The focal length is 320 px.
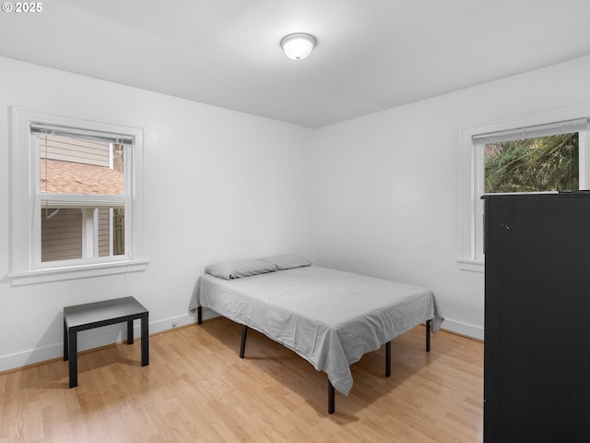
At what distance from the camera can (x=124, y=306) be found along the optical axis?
2.73 metres

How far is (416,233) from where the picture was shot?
355 centimetres

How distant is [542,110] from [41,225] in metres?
4.31

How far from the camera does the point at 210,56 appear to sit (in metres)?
2.46

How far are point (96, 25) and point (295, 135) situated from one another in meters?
2.78

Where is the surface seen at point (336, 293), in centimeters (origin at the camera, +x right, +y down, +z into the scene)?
(35, 62, 272)

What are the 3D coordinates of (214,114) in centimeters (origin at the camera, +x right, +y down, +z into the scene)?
(-92, -122, 363)

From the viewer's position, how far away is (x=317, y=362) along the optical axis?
6.74 feet

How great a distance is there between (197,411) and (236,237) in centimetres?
208

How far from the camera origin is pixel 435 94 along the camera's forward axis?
10.7 ft

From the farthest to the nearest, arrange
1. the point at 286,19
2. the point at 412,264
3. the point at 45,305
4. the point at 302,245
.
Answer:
the point at 302,245
the point at 412,264
the point at 45,305
the point at 286,19

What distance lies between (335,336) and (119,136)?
266cm

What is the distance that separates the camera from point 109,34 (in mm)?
2119

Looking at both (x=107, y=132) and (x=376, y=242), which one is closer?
(x=107, y=132)

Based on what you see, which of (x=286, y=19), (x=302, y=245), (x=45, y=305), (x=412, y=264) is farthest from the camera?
(x=302, y=245)

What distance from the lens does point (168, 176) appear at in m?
3.29

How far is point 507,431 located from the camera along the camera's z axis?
0.89 metres

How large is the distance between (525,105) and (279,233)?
2.93 meters

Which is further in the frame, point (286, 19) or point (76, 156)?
point (76, 156)

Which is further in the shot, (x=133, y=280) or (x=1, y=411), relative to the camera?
(x=133, y=280)

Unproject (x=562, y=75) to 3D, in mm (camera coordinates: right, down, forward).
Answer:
(2159, -1178, 2559)

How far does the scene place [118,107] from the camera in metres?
2.97

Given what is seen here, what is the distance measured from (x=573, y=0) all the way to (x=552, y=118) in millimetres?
1059
